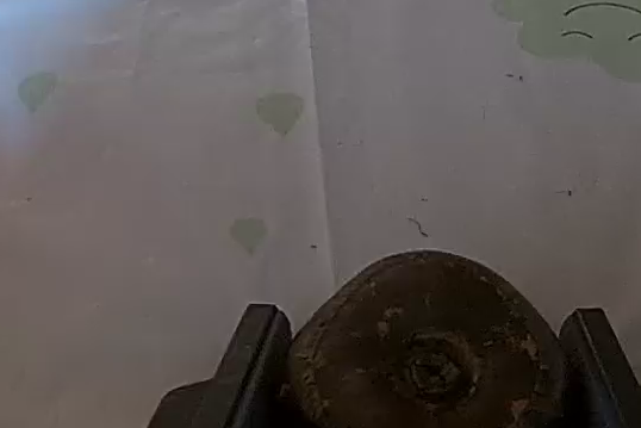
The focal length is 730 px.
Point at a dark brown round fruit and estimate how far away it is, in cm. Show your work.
Location: (424, 394)
Edges: (282, 392), (567, 392)
Size in the image = 567 - 282 = 285 px
Real size: about 4.0 cm
Distance = focal length * real size / size in the image = 730 * 4.0 / 285 = 10.2 cm
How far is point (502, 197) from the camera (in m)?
0.148
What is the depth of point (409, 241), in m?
0.140
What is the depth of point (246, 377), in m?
0.093
